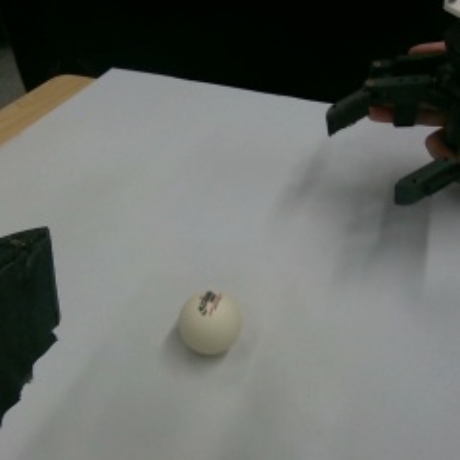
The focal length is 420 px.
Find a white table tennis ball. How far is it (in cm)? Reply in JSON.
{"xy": [209, 321], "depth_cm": 24.9}
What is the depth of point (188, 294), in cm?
30.8
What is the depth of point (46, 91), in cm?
59.7
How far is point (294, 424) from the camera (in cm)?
24.0
